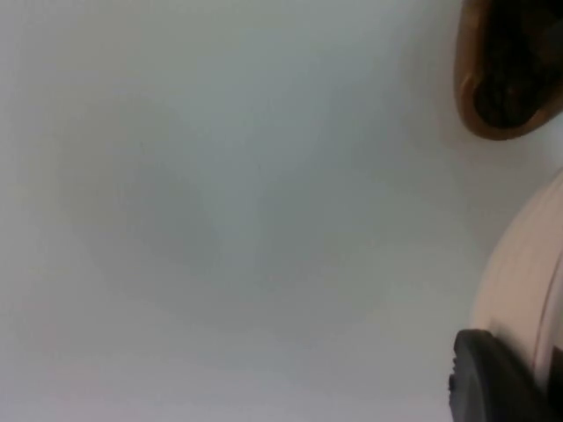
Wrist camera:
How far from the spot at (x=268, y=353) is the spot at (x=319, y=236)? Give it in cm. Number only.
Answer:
5.8
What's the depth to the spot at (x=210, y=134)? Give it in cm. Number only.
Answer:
24.9
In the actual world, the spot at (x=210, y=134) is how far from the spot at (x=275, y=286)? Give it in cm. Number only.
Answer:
7.6
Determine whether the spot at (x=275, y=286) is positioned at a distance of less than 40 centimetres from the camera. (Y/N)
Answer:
Y.
